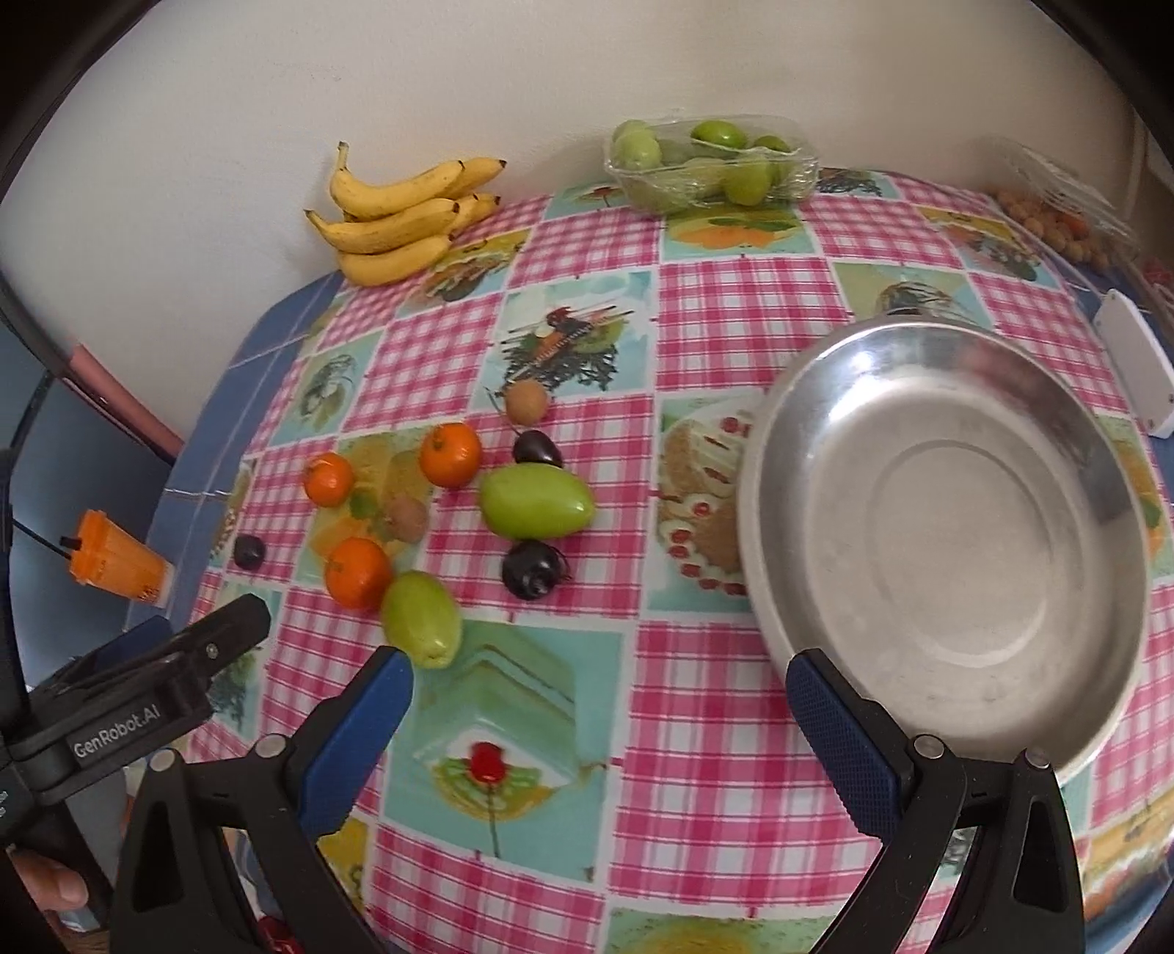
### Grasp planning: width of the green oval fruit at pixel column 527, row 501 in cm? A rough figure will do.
3cm.

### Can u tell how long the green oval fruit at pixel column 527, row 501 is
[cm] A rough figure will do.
5cm.

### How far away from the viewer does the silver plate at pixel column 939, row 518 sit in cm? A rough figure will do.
17cm.

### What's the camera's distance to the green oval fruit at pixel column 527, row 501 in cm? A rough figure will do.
20cm.

